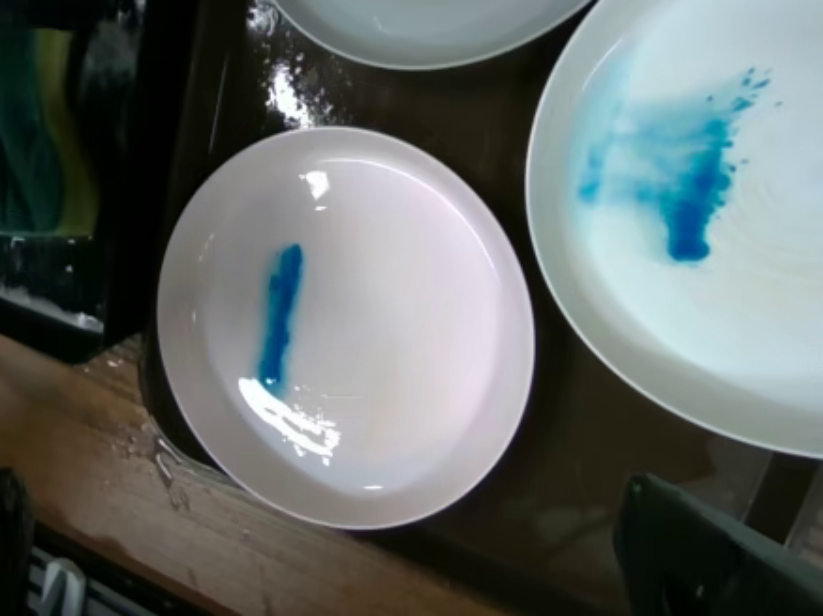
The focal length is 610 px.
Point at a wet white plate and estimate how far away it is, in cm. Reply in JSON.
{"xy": [348, 322], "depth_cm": 29.4}
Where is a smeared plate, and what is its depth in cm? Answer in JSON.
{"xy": [728, 183], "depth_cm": 22.6}
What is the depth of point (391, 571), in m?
0.302
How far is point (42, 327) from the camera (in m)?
0.378
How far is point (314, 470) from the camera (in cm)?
30.8
